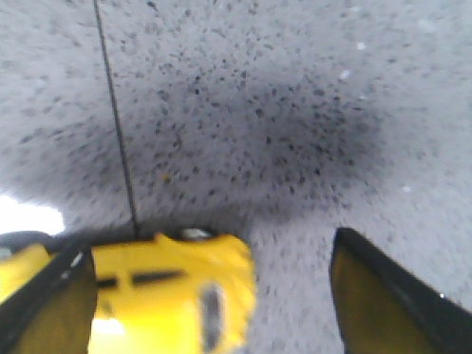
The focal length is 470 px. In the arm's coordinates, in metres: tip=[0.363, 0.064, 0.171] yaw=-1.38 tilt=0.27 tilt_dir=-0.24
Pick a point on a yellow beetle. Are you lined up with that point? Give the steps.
Yellow beetle: pixel (176, 302)
Spot straight below the gripper: (201, 208)
Error right in the image ≈ -0.012 m
Error up in the image ≈ -0.019 m
Image right, in the arm's axes = (cos(yaw), sin(yaw)) = (cos(-1.38), sin(-1.38)) = (0.190, -0.982)
Image up, in the arm's axes = (-sin(yaw), cos(yaw)) = (0.982, 0.190)
Move = error right × image right + error up × image up = -0.012 × (0.190, -0.982) + (-0.019) × (0.982, 0.190) = (-0.021, 0.008) m
Goal = tip + move = (0.363, 0.064) + (-0.021, 0.008) = (0.342, 0.072) m
Length of the move = √((-0.021)² + 0.008²) = 0.022 m
Lined up (within 0.02 m)? 0.022 ≥ 0.02, so no
